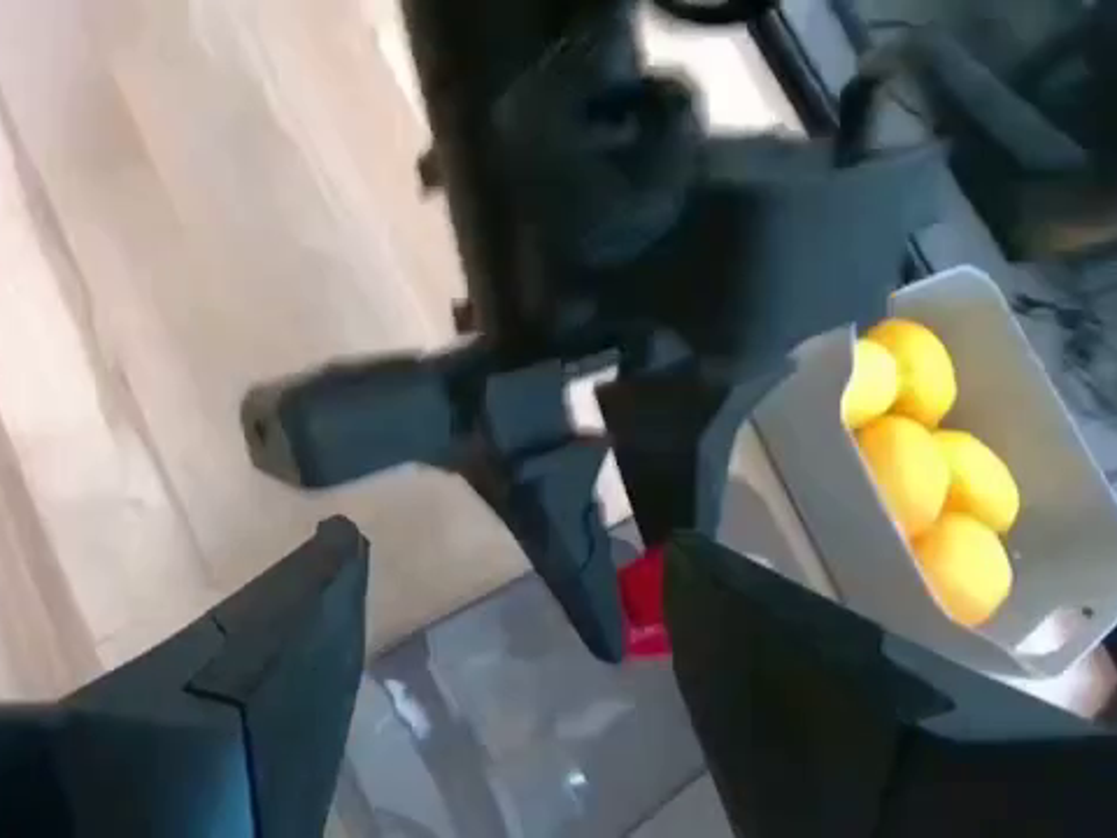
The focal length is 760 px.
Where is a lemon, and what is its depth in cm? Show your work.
Location: (964, 562)
Edge pixels: (931, 529), (999, 605)
Apparent size = √((999 − 931)² + (605 − 529)²) = 102 px
Actual size ≈ 5.2 cm
Depth = focal length × actual size / apparent size = 760 × 5.2 / 102 = 38.7 cm
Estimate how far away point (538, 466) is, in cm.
18.5
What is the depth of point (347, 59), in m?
0.396
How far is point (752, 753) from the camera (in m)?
0.081
